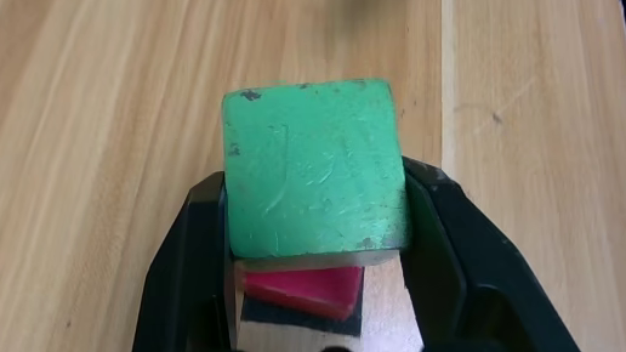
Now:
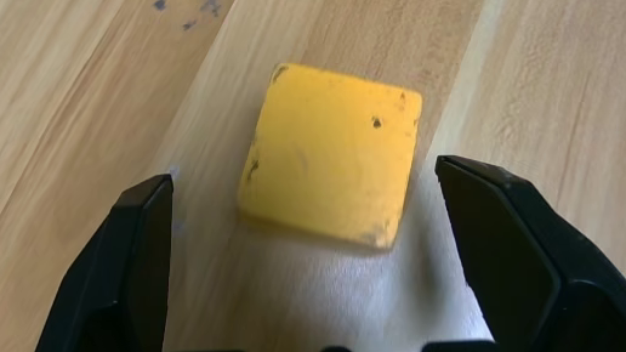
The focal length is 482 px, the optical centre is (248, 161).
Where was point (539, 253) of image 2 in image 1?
on the gripper
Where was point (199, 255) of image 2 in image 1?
out of view
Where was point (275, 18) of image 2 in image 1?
out of view
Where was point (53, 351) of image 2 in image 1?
on the gripper
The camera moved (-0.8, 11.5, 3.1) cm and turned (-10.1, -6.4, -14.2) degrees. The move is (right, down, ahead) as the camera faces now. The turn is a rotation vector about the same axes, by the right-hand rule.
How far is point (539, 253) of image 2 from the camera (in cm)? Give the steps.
Same point in image 1: it moves with the camera, so can't triangulate
Depth ≈ 8.1 cm
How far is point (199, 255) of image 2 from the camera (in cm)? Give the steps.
Same point in image 1: out of view, so can't triangulate
Depth ≈ 14.7 cm
